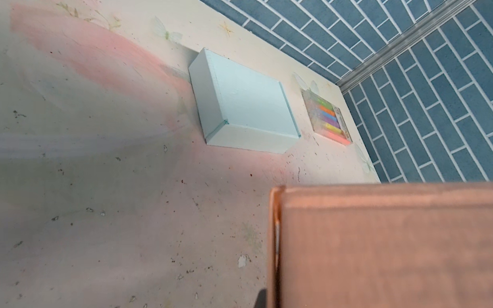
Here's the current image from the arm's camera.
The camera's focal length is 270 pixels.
How much greater is the camera distance to the surface at (277, 40) than to the surface at (69, 187)? Roughly is fine.

42 cm

Guess how far the surface at (158, 75) is from the lens. Roughly is fine.

33 cm

Estimate the camera's range to the panel at (463, 277). Roughly is fine.

5 cm

Checking: how far is the surface at (463, 71) from my camera right now? Roughly is fine.

63 cm

Estimate how far from the lens the surface at (225, 149) is. Roughly is fine.

35 cm

